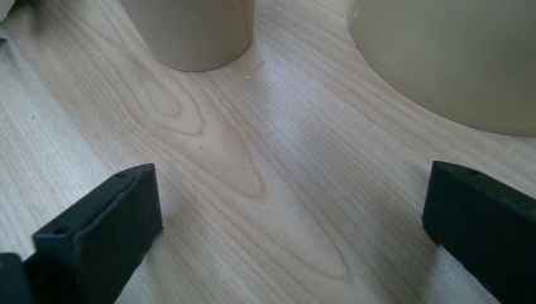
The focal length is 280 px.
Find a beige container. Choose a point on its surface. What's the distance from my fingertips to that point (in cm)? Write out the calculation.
Where the fingertips would meet: at (289, 167), depth ~ 11.2 cm
Beige container: at (196, 32), depth ~ 10.8 cm
Ahead = object depth - fingertip depth = 10.8 - 11.2 = -0.4 cm
Right of the fingertips ~ -3.7 cm
Down from the fingertips ~ -5.3 cm
Distance = sqrt(ahead**2 + right**2 + down**2) = sqrt((-0.4)**2 + (-3.7)**2 + (-5.3)**2) = 6.5 cm
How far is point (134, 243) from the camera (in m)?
0.069
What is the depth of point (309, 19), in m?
0.145
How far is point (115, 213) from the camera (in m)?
0.062
